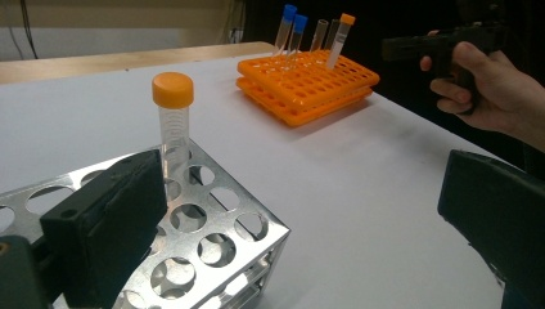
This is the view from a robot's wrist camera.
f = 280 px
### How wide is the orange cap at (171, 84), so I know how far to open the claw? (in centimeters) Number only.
2.0

